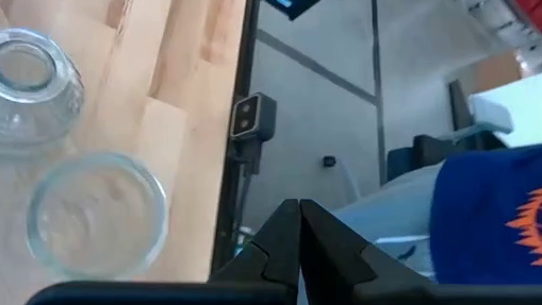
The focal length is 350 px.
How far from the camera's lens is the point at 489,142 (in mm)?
1302

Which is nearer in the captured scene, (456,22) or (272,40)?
(272,40)

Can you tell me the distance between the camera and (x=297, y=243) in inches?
2.90

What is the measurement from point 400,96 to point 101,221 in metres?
2.548

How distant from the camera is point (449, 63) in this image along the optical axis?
330.0cm

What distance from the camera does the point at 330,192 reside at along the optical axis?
1704 millimetres

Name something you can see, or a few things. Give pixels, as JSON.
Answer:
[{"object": "blue shirt", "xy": [524, 225]}]

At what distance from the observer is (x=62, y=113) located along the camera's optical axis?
17.6cm

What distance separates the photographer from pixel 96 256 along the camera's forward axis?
0.258 meters

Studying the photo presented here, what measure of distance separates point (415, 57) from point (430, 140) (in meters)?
1.887

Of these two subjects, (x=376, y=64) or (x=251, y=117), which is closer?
(x=251, y=117)

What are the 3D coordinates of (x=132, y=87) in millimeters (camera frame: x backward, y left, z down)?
(-337, 136, -64)

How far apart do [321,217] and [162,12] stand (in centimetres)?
36.3

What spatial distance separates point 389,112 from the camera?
2.349 meters

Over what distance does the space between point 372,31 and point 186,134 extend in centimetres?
244.4

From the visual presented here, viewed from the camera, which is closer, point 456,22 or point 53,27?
point 53,27

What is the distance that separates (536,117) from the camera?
9.158 feet

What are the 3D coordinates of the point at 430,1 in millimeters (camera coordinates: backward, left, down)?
(-3380, -1572, -1487)
